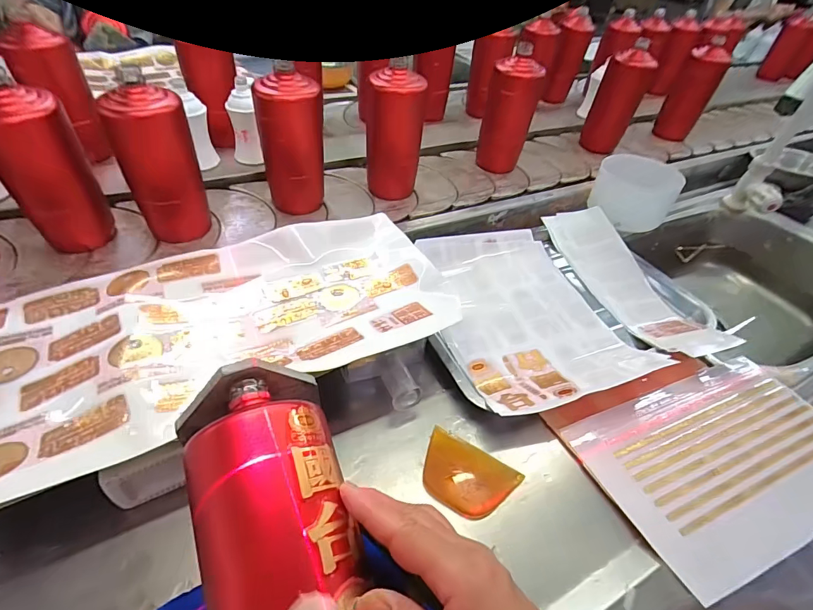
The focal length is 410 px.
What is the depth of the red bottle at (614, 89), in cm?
83.7
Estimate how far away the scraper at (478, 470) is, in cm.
36.2
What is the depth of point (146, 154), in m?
0.47
